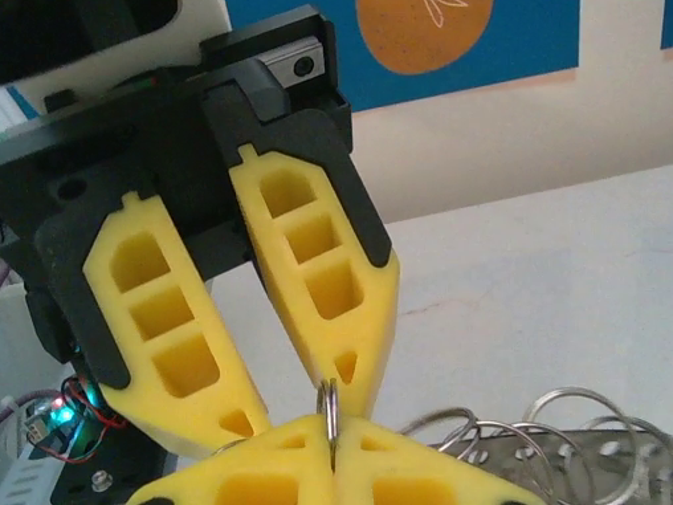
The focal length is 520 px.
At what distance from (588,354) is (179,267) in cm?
35.2

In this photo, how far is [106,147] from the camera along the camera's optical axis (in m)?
0.119

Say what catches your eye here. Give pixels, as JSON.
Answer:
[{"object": "thin silvery wire keyring", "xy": [329, 404]}]

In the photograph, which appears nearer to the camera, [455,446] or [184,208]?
[184,208]

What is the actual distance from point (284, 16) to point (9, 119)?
0.299 meters

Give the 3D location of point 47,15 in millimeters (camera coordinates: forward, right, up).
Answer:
(89, -50, 41)

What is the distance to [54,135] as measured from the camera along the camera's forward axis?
11.6 cm

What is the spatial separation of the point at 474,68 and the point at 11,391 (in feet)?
1.995

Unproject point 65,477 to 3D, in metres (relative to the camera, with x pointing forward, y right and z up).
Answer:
(0.343, -0.182, -0.151)

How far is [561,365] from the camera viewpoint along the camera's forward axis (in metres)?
0.373

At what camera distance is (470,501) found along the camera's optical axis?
0.211 feet

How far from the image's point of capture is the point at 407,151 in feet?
2.209

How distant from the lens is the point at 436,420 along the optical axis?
13.15 inches

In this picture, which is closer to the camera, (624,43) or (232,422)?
(232,422)

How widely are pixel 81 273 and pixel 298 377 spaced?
318mm

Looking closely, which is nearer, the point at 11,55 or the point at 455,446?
the point at 11,55

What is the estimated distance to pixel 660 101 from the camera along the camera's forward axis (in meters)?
0.690

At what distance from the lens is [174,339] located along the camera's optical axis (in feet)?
0.339
